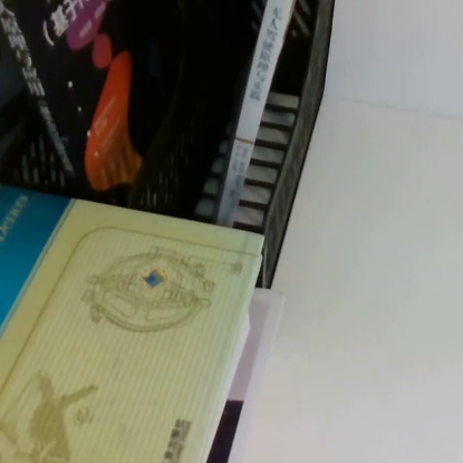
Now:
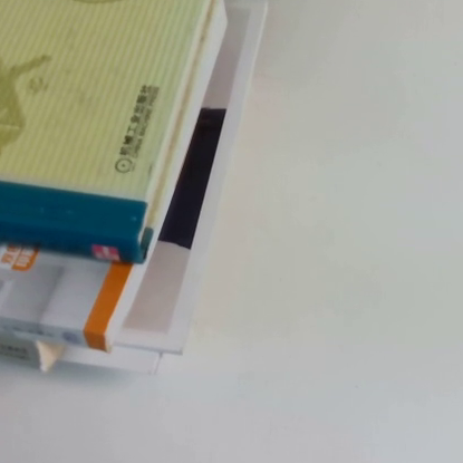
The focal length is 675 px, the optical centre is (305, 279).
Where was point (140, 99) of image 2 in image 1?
[173, 434]
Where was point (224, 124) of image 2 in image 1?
[241, 417]
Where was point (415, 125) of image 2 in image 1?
[410, 401]
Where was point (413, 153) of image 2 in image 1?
[408, 430]
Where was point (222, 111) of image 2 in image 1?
[240, 403]
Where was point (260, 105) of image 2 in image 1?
[271, 373]
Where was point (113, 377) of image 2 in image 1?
out of view
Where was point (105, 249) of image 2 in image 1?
out of view
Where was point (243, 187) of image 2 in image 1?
[252, 460]
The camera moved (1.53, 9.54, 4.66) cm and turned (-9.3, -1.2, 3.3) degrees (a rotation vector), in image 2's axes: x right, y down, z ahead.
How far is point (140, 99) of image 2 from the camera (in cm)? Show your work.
In image 1: (173, 434)
Lens distortion: small
With the camera's turn undone = (173, 434) rotated by (9.3, 1.2, -3.3) degrees = (196, 328)
Parallax in y = 328 - 99 = 229 px
Pixels from centre = 328 - 279 = 49 px
Depth = (focal length · move down - pixels from centre · move ahead) / parallax = (675 · 9.54 - 49 · 4.66) / 229 = (6439.5 - 228.34) / 229 = 6211.16 / 229 = 27.1 cm
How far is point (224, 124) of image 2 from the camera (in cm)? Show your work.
In image 1: (241, 417)
Lens distortion: small
With the camera's turn undone = (241, 417) rotated by (9.3, 1.2, -3.3) degrees = (261, 308)
Parallax in y = 308 - 124 = 184 px
Pixels from centre = 308 - 279 = 29 px
Depth = (focal length · move down - pixels from centre · move ahead) / parallax = (675 · 9.54 - 29 · 4.66) / 184 = (6439.5 - 135.14) / 184 = 6304.36 / 184 = 34.3 cm
